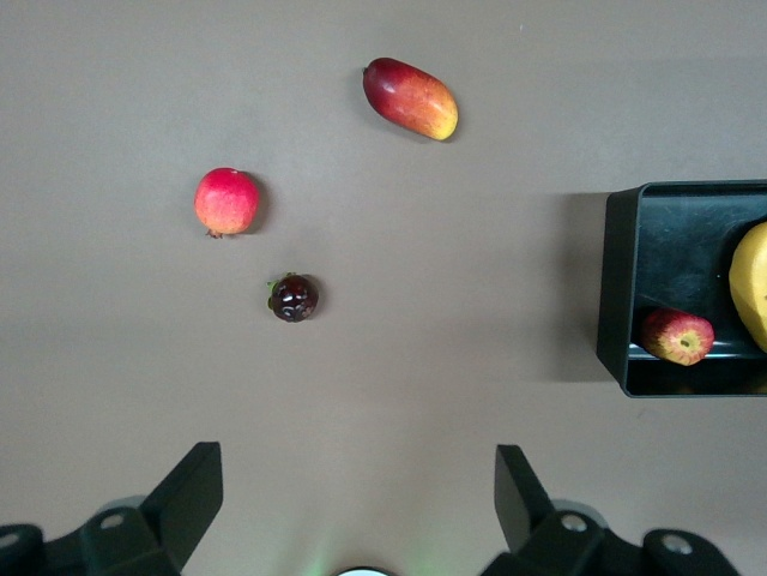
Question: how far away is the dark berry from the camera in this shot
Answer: 57.8 cm

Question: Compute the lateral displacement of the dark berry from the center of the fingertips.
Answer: 10.6 cm left

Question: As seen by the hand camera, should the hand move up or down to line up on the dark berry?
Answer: Up

